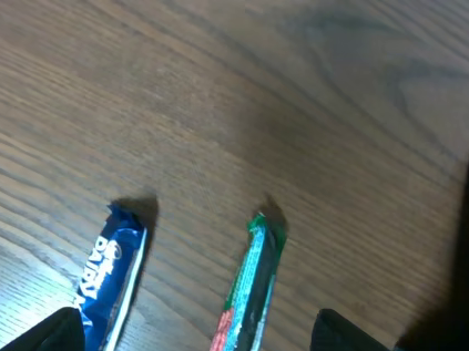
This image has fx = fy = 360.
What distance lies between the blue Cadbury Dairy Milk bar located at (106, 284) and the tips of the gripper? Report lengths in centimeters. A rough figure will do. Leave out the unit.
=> 16
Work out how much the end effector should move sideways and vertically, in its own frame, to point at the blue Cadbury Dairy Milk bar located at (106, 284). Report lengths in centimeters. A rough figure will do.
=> left: 6, down: 8
